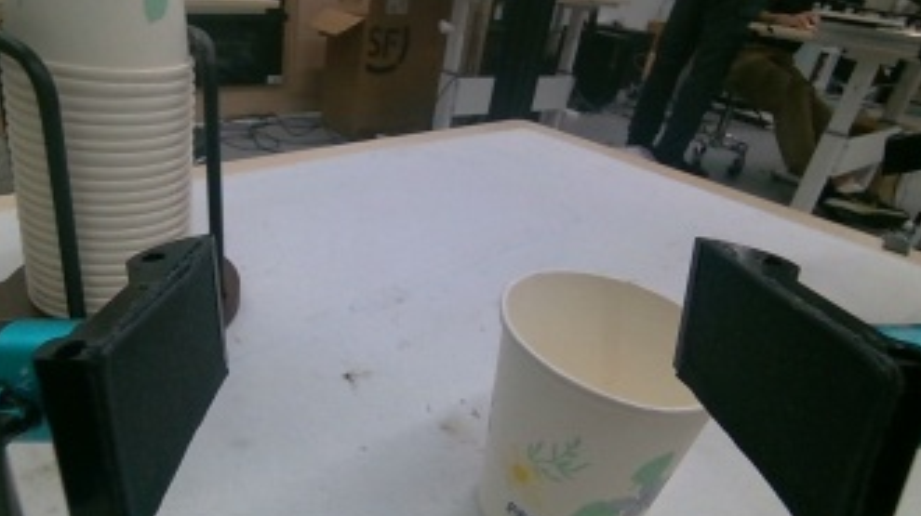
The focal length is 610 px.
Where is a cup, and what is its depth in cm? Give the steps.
Pixel: (587, 436)
Endpoints: (490, 413), (694, 439)
Size in pixels = √((694 - 490)² + (439 - 413)²) = 206 px
Actual size ≈ 5.9 cm
Distance from the camera = focal length × actual size / size in pixels = 610 × 5.9 / 206 = 17.5 cm
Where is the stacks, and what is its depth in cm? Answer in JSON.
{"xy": [104, 126], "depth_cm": 22.7}
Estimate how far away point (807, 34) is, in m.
2.308
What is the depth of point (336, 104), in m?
2.751
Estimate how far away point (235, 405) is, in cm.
24.9
